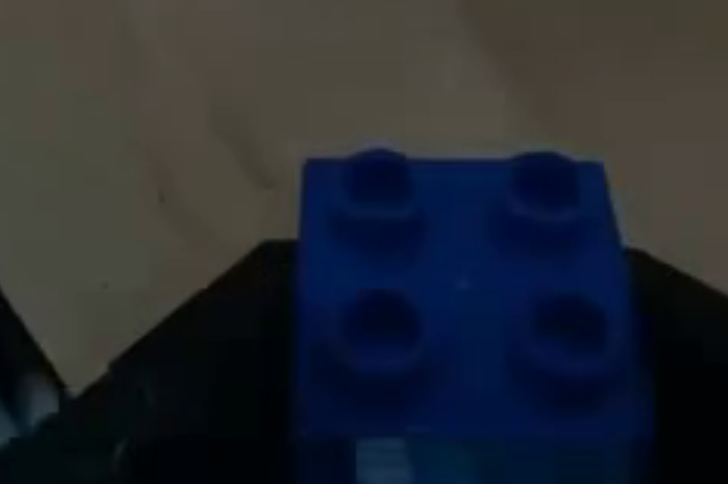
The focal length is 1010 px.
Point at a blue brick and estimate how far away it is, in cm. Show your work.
Pixel: (469, 364)
Edge pixels: (296, 340), (640, 347)
Span in pixels = √((640 - 296)² + (347 - 340)²) = 344 px
Physical span ≈ 2.8 cm
Depth = focal length × physical span / span in pixels = 1010 × 2.8 / 344 = 8.2 cm
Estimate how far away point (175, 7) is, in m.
0.16
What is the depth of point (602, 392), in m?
0.08
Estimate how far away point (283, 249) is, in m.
0.10
